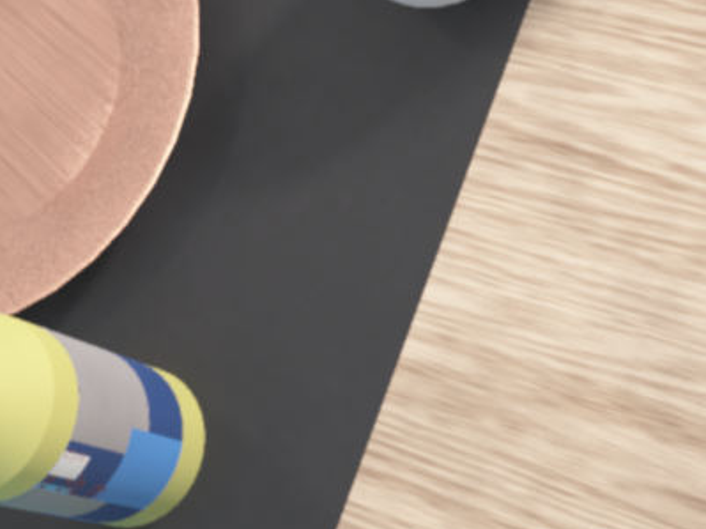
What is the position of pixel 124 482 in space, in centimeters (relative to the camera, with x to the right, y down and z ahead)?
(-7.8, 7.5, 55.0)

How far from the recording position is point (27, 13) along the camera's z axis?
0.672m

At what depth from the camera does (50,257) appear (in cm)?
62.0

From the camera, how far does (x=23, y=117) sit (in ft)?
2.160

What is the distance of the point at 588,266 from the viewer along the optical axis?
21.23 inches

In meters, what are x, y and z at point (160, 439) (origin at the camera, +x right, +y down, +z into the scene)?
(-0.067, 0.061, 0.560)

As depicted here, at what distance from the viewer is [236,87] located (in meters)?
0.622

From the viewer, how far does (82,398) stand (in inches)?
20.47

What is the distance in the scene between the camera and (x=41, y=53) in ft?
2.176

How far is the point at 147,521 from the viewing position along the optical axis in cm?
58.6

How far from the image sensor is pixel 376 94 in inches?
23.38
